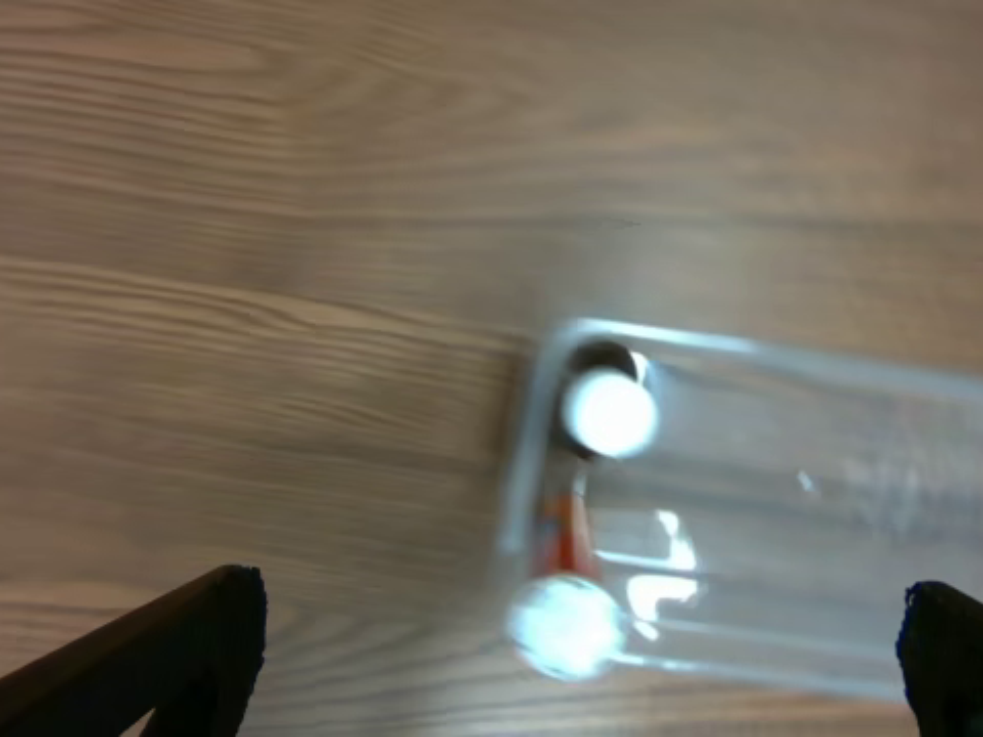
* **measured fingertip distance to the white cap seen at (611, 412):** 143 mm
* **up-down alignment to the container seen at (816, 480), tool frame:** 141 mm down
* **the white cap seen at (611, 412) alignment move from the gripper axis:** 12 mm to the right / 45 mm down
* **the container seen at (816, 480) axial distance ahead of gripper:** 228 mm
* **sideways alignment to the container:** 129 mm to the right
